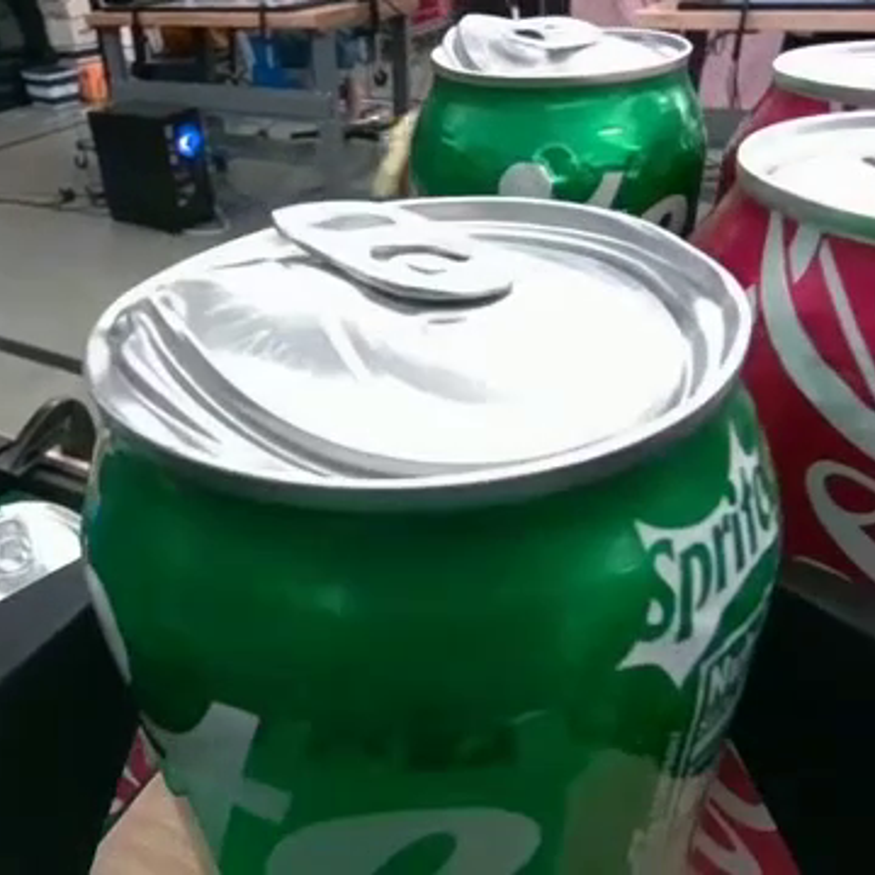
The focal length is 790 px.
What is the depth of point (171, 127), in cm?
306.3
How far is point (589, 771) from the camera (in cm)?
6.5
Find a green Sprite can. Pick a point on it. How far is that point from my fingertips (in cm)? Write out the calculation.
Where the fingertips would meet: pixel (440, 565), depth ~ 10.9 cm
Green Sprite can: pixel (428, 535), depth ~ 5.8 cm
Forward = object depth - fingertip depth = 5.8 - 10.9 = -5.1 cm
Right of the fingertips ~ -0.6 cm
Down from the fingertips ~ -1.1 cm
Total distance = sqrt(forward**2 + right**2 + down**2) = sqrt((-5.1)**2 + (-0.6)**2 + (-1.1)**2) = 5.3 cm
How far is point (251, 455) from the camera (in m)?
0.06
